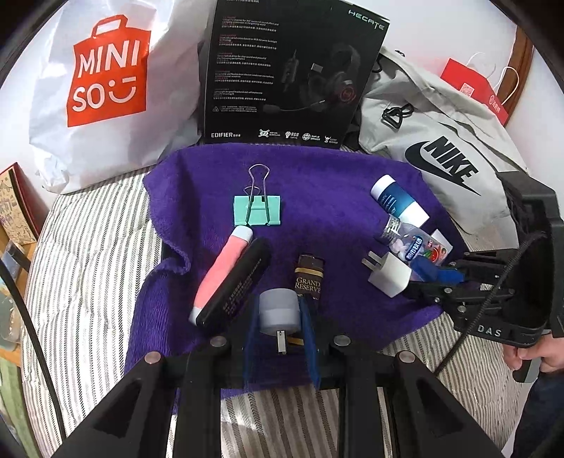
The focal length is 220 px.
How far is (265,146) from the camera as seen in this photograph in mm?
217

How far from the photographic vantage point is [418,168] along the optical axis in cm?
27.0

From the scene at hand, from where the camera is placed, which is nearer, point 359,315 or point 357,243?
point 359,315

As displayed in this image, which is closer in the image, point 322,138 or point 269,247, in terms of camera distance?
point 269,247

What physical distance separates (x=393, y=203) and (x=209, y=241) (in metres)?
0.203

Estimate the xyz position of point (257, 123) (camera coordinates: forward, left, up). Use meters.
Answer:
(0.253, 0.029, 0.160)

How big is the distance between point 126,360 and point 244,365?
0.072 metres

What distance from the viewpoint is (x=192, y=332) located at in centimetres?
11.9

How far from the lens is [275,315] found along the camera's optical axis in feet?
0.345

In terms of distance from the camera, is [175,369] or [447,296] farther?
[447,296]

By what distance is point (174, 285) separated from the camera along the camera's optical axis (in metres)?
0.122

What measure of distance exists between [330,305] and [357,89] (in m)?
0.279

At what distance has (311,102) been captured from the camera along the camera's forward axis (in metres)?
0.240

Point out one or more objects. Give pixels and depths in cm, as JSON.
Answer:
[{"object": "brown tube", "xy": [308, 278], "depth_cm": 16.3}, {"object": "mint binder clip", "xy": [257, 209], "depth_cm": 18.9}, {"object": "pink tube", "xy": [220, 271], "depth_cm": 14.9}, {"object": "purple towel", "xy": [317, 183], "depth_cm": 24.6}, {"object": "black headset box", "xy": [289, 70], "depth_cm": 19.7}, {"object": "grey plug adapter", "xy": [279, 310], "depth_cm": 10.7}]

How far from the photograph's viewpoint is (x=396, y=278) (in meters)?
0.162

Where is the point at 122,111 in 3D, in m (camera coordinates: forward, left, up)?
(0.128, 0.139, 0.119)

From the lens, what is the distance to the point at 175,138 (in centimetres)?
21.3

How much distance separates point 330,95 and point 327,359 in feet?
0.972
